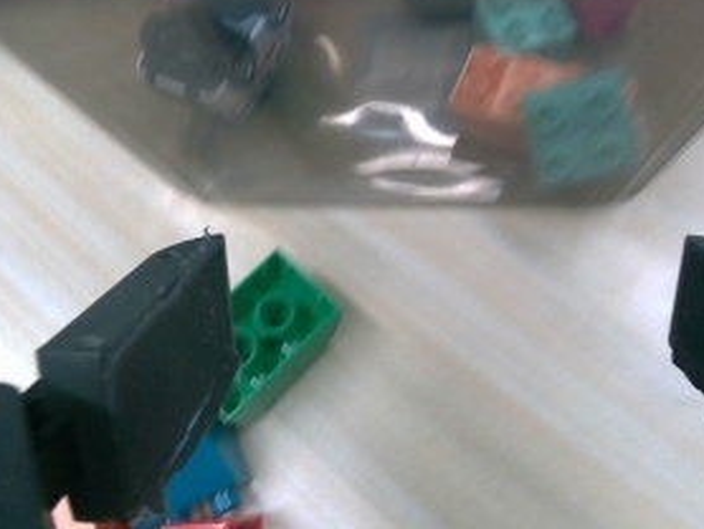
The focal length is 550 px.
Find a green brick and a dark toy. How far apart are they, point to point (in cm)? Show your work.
Green brick: pixel (277, 345), depth ≈ 17.9 cm
Dark toy: pixel (211, 44), depth ≈ 11.9 cm
Difference across the image ≈ 7.8 cm
Depth difference = 17.9 − 11.9 = 6.0 cm
Distance = √(difference across the image² + depth difference²) = √(7.8² + 6.0²) = 9.8 cm
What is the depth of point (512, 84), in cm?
13.4
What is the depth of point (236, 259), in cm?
21.2
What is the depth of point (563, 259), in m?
0.20
